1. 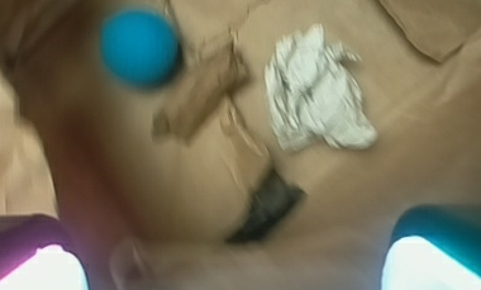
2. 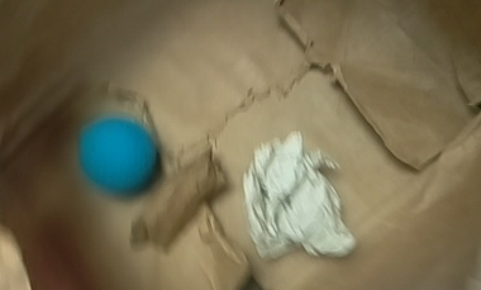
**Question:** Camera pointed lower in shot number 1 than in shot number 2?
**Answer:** yes

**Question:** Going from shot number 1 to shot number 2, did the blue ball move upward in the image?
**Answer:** no

